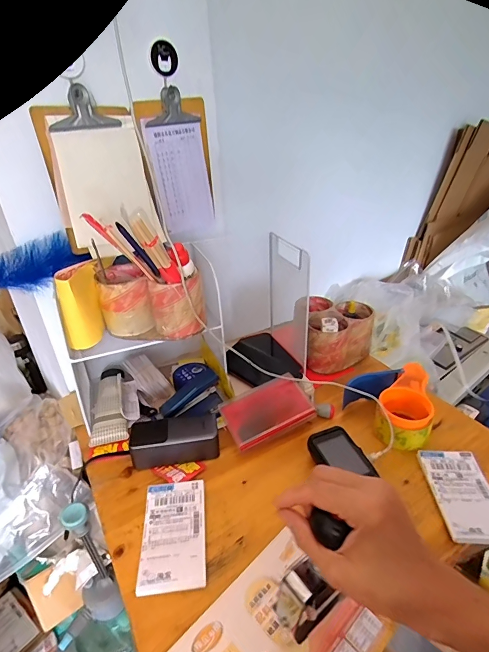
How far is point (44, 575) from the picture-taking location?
721 mm

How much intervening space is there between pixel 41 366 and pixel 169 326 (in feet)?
2.21

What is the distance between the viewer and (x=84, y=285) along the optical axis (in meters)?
0.53

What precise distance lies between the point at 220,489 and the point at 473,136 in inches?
70.29

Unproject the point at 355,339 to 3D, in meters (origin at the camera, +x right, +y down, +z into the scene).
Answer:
(0.213, 0.027, 0.733)

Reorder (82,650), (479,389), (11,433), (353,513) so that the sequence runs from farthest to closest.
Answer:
(479,389), (11,433), (82,650), (353,513)

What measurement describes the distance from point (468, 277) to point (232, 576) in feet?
5.32

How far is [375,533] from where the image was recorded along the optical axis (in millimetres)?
256

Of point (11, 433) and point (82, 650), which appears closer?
point (82, 650)

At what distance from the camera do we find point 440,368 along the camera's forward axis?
110.4 centimetres

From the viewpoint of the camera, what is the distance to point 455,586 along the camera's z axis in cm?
26.1

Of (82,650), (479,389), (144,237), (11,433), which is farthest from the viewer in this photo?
(479,389)

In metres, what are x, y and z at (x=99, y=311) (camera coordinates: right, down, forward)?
(-0.218, -0.022, 0.573)

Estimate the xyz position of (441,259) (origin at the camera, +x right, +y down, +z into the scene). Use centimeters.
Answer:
(76.0, -25.8, 147.6)

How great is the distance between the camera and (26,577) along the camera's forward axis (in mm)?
718

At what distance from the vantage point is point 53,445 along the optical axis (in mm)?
829

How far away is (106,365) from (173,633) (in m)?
0.46

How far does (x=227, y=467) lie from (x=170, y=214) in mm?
447

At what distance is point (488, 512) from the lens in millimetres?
477

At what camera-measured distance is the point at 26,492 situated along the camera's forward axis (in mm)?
707

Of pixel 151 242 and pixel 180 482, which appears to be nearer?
pixel 151 242

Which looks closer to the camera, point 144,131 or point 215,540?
point 215,540

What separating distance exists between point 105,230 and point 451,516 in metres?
0.57
